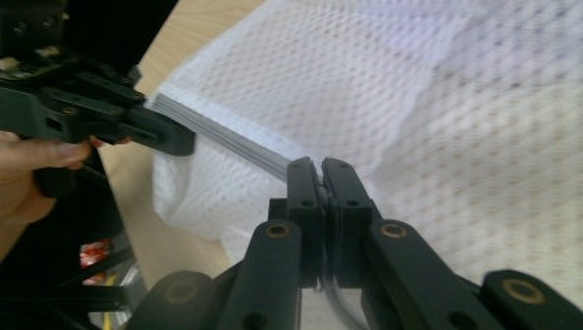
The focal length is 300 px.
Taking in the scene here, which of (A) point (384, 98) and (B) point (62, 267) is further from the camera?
(B) point (62, 267)

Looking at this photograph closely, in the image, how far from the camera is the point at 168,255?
24.3 centimetres

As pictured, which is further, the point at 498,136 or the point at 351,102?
the point at 351,102

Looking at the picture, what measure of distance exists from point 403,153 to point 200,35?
0.290m

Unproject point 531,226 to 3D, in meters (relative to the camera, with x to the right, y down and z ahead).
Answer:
(0.087, 0.022, 0.107)

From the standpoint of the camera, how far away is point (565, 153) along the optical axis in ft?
0.346

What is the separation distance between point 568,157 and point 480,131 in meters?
0.029

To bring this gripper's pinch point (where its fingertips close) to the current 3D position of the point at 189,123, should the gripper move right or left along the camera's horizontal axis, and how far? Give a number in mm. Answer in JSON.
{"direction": "left", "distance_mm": 63}

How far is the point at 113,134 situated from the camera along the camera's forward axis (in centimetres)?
15.8

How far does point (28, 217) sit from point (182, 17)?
0.988 feet

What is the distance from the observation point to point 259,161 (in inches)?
5.41

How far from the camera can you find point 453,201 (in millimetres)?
125

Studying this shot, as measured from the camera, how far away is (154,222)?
0.269 m

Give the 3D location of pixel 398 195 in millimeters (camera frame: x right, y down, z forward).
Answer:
(50, 15, 139)

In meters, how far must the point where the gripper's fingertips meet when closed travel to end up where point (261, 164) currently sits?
0.033

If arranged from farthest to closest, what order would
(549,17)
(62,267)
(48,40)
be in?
(62,267)
(48,40)
(549,17)

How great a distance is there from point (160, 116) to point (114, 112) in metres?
0.021

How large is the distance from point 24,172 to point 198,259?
0.387 feet

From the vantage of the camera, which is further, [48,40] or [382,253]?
[48,40]

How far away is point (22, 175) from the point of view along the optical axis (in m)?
0.172

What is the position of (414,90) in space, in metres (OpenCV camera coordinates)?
(0.061, -0.037, 0.148)

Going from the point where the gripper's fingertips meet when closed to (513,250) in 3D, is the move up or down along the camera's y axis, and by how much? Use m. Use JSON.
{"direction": "down", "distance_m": 0.025}

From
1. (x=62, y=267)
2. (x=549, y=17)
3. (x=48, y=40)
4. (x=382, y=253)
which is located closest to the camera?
(x=382, y=253)

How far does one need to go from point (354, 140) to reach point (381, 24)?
7.3cm

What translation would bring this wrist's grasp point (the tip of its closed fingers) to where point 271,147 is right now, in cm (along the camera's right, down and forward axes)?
(-1.7, -1.4, 2.0)

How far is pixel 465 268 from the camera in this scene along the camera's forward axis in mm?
115

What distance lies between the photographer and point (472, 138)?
0.125 metres
